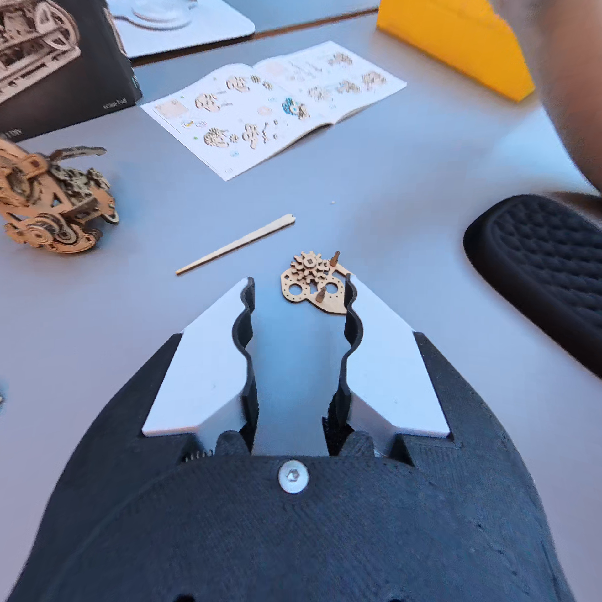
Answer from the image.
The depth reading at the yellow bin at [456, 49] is 15 inches.
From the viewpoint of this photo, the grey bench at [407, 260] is 8 inches away.
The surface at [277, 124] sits 11 inches from the camera.
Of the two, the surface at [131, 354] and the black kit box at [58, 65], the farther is the black kit box at [58, 65].
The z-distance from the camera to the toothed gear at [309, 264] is 7 inches.
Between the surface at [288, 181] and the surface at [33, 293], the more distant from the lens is the surface at [288, 181].
